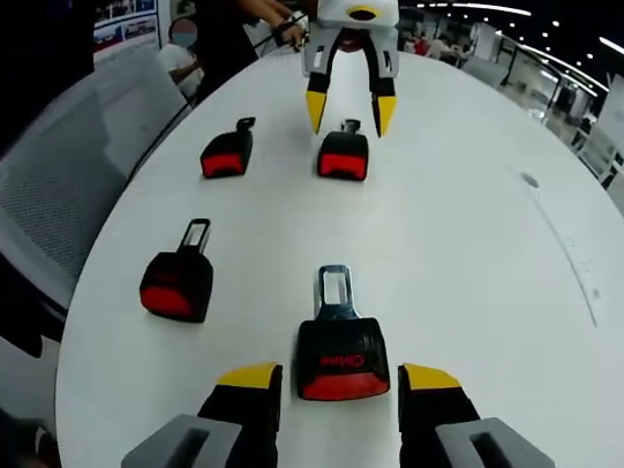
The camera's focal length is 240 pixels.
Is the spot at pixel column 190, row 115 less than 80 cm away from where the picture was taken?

Yes.

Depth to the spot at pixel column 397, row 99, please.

45.1 cm.

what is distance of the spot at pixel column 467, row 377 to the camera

12.8 cm.

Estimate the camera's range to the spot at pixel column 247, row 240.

20.8 cm.

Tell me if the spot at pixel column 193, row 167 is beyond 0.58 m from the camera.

No.

